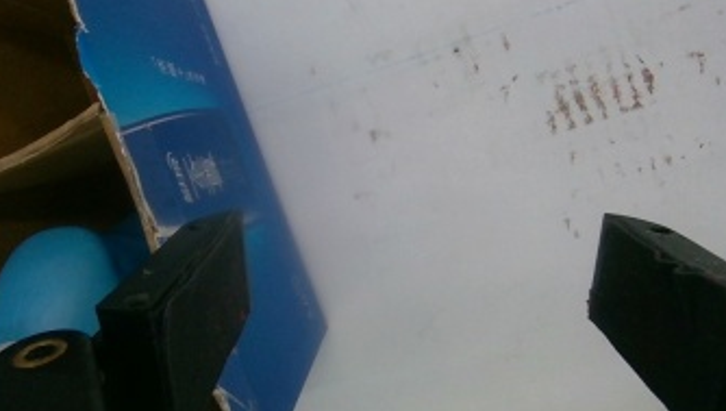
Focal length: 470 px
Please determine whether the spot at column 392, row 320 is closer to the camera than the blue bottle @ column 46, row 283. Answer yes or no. no
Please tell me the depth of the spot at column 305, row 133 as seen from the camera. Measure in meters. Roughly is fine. 0.32
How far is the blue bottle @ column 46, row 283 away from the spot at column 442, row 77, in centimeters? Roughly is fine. 24
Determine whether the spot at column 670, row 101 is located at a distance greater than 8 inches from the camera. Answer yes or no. yes
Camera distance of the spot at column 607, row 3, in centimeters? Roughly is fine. 29
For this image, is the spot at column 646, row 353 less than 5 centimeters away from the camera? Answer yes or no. no
